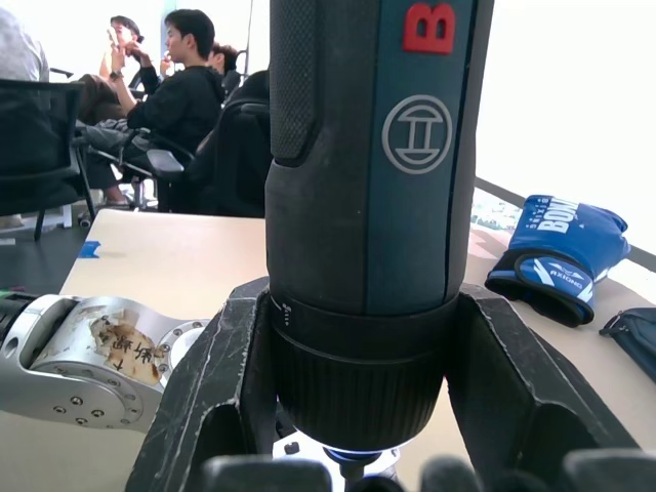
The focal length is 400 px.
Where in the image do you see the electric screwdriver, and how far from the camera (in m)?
(369,153), 0.061 m

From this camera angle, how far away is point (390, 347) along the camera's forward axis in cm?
7.0

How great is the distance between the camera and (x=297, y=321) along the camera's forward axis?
0.072 metres

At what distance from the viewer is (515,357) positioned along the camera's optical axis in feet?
0.205

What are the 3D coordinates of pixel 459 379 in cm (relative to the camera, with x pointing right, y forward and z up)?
(2.6, 8.0, -2.7)

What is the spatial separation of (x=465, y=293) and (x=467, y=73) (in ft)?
0.135

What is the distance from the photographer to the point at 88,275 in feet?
1.327

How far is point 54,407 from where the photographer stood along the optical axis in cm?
20.0

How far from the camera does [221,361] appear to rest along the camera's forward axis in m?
0.062

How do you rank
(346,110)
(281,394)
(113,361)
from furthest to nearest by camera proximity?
(113,361), (281,394), (346,110)

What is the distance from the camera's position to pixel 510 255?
0.574 m

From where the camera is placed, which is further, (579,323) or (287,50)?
(579,323)

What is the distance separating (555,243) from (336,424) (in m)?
0.595

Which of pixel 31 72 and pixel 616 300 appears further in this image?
pixel 31 72

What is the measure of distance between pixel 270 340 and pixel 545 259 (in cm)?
55.2

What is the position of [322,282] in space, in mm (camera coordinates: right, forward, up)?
(-1, 68, -6)

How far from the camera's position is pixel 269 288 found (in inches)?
3.20
